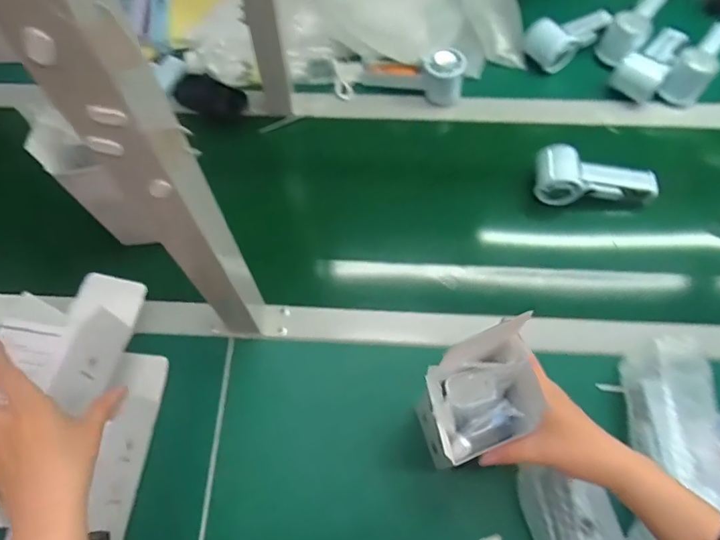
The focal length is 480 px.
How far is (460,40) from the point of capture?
0.766 meters

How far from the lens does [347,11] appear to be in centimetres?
70.6

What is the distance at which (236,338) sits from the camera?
0.583 meters

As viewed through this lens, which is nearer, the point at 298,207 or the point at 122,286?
the point at 122,286

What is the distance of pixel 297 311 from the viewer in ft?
1.981

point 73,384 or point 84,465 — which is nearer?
point 84,465

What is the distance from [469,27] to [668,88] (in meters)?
0.307

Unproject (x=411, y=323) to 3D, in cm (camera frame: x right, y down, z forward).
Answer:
(6.5, 6.7, 61.4)

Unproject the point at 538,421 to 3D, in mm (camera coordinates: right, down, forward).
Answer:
(141, 120, 389)

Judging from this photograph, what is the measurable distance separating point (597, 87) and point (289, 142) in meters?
0.521

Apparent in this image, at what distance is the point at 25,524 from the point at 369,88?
0.662 meters

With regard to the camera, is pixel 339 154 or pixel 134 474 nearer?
pixel 134 474

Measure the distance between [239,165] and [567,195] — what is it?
59.1 centimetres

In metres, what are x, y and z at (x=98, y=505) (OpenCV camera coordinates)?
(-0.257, 0.231, 0.467)

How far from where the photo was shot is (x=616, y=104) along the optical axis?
75.6 centimetres

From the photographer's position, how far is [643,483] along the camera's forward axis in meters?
0.382

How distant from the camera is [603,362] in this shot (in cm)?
55.9

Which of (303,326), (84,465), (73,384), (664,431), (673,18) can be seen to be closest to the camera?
(84,465)

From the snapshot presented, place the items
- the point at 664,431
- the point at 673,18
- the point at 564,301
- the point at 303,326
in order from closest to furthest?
1. the point at 664,431
2. the point at 303,326
3. the point at 673,18
4. the point at 564,301

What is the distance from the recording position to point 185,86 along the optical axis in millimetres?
719

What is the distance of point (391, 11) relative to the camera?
0.724 m

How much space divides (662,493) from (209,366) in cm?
53.0

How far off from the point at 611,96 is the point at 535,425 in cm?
58.5
